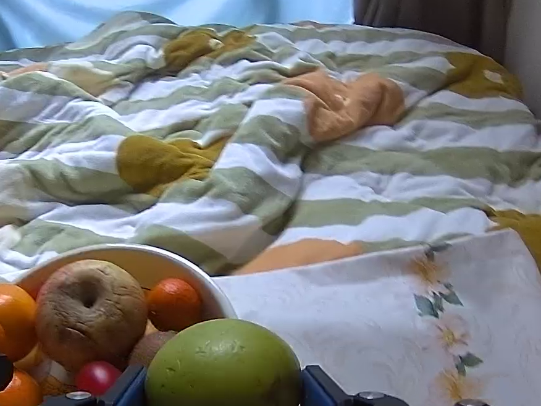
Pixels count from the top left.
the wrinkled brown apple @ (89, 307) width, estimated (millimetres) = 65
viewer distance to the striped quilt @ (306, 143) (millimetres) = 697
